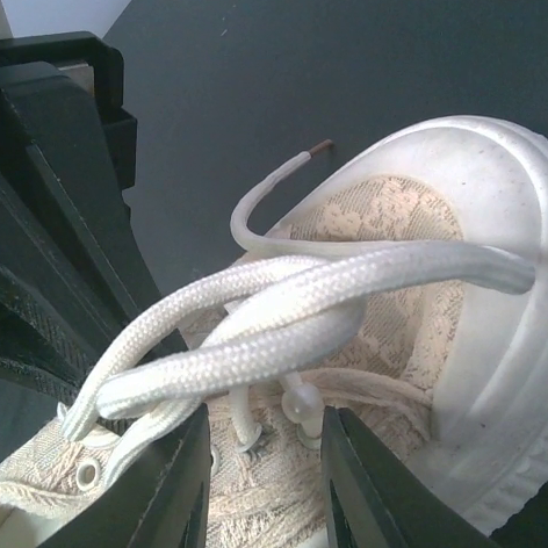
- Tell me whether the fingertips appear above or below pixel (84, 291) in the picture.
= below
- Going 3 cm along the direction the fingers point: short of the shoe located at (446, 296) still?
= no
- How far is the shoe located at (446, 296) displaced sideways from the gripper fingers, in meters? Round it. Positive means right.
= 0.04
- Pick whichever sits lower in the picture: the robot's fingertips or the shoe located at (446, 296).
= the robot's fingertips
